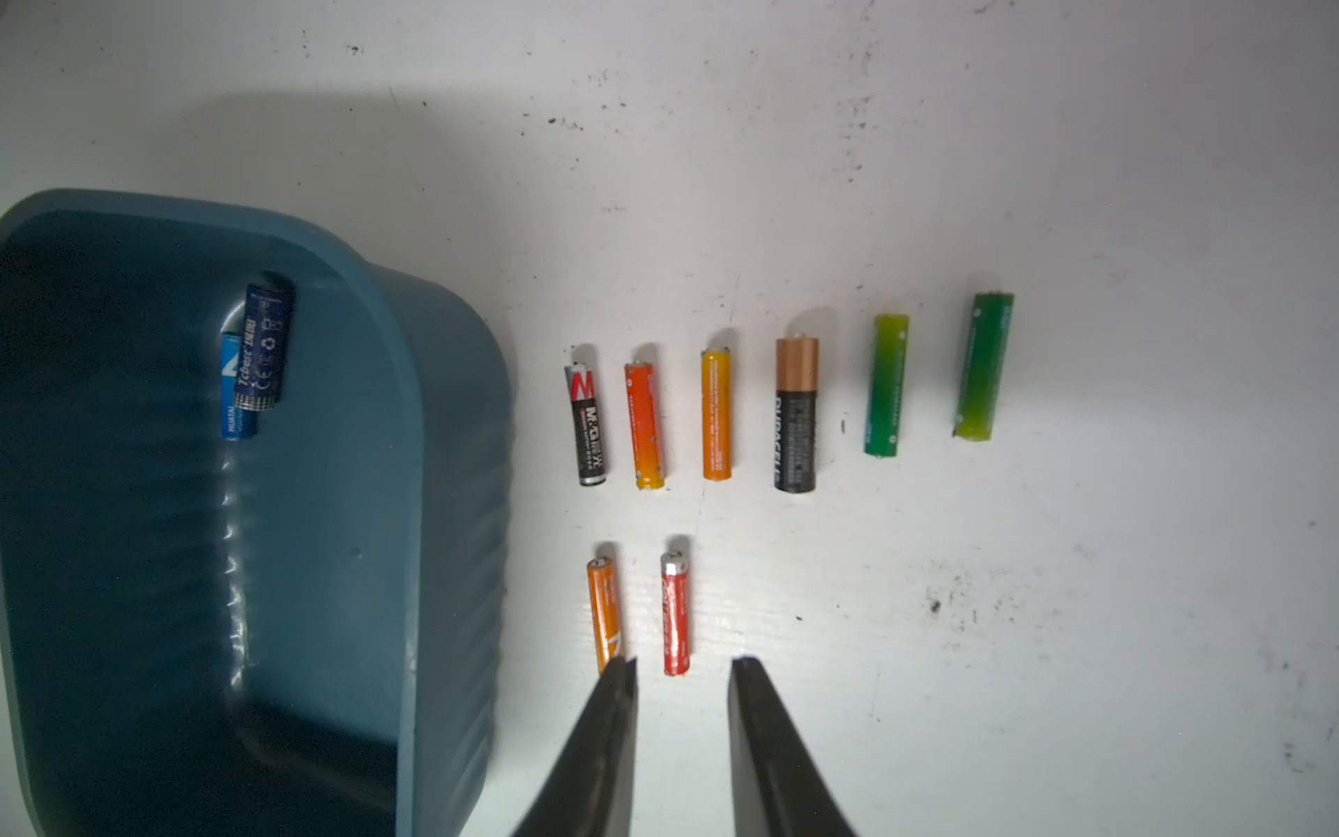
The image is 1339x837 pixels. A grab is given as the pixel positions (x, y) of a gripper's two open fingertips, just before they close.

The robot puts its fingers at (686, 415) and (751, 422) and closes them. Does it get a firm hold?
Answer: Yes

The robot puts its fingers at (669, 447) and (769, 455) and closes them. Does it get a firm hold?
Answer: No

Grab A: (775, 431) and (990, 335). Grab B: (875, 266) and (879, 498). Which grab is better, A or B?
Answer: B

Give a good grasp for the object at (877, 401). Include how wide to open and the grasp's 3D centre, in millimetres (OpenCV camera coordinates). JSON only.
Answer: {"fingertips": [[862, 468], [915, 299]], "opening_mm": 54, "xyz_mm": [73, -10, 156]}

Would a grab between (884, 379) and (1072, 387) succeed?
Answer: No

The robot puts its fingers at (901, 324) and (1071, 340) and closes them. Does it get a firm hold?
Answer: No

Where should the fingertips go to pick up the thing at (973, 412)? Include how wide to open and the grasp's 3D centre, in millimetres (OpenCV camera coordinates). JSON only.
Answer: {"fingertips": [[942, 488], [1015, 235]], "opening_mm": 77, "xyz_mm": [99, -15, 150]}

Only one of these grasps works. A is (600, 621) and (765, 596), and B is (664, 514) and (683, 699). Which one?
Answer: B

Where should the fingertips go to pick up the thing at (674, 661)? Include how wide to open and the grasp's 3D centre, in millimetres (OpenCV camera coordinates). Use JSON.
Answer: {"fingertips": [[674, 684], [677, 531]], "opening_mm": 58, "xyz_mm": [3, 68, 180]}

